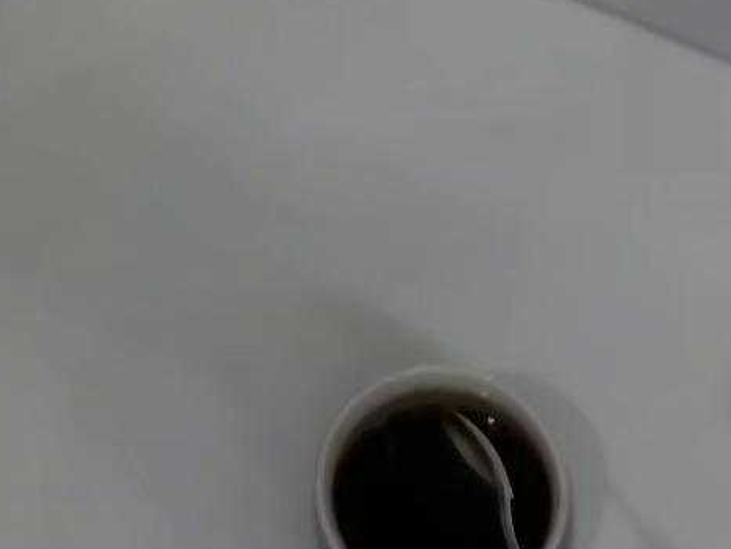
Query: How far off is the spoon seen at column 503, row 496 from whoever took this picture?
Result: I'd estimate 33.1 cm.
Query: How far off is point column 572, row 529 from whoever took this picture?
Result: Close to 37.0 cm.
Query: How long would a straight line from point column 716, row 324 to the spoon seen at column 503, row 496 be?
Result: Around 13.0 cm.
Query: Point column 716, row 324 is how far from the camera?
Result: Depth: 39.9 cm.
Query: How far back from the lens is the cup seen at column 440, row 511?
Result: It's roughly 33.6 cm from the lens.
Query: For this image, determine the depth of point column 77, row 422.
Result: I'd estimate 40.3 cm.
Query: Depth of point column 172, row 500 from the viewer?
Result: I'd estimate 38.6 cm.
